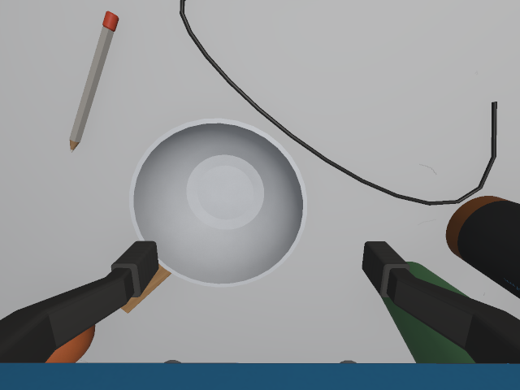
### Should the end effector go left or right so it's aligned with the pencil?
Left.

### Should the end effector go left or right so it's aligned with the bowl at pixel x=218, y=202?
Left.

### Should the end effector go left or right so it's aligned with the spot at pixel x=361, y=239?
Right.

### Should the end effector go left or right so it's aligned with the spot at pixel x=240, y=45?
Left.

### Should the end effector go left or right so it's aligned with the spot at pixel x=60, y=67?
Left.

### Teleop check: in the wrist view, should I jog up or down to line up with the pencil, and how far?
89 mm up.

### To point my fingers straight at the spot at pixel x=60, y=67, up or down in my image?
Up.

